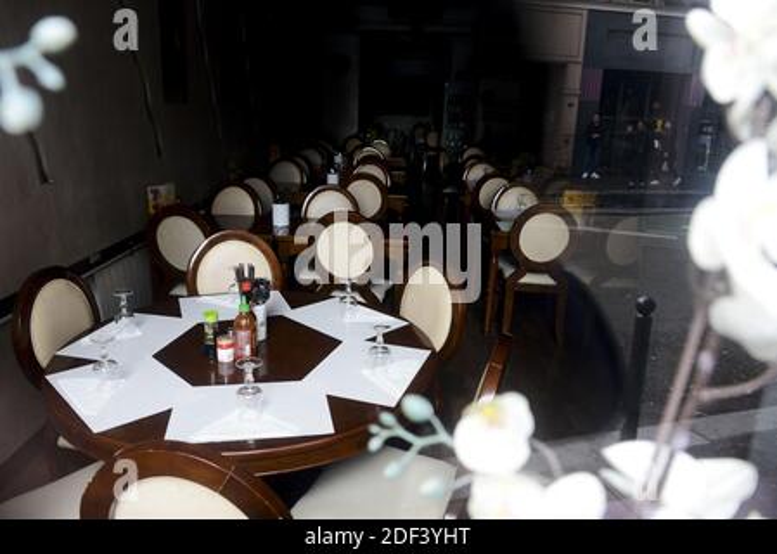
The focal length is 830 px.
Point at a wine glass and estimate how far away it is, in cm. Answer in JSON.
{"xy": [250, 385], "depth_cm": 229.9}
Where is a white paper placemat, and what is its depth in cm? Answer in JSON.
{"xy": [243, 423], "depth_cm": 214.6}
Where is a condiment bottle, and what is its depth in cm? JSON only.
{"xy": [244, 334], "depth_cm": 248.3}
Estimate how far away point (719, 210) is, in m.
1.211
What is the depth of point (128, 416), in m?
2.173
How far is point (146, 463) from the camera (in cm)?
152.3
